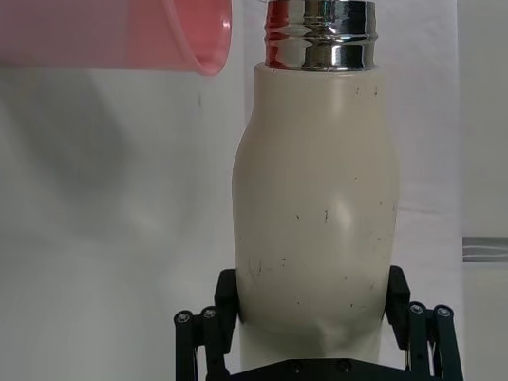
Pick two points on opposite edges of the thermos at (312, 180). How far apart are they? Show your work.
Physical span ≈ 6.3 cm
Edge pixels: (233, 180), (397, 180)
Span in the image = 397 − 233 = 164 px
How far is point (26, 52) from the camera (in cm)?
13.8
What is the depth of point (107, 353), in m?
0.210
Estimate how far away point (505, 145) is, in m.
0.753
